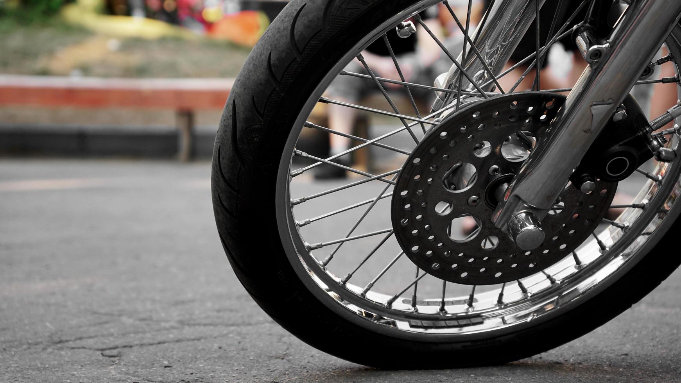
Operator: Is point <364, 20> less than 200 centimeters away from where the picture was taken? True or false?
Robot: true
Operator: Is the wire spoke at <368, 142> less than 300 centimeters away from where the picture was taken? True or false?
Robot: true
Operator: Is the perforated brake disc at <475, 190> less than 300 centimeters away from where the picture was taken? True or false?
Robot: true
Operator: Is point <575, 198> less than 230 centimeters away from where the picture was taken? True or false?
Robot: true
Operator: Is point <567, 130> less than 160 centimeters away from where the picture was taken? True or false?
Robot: true
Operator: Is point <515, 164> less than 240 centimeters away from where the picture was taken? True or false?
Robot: true
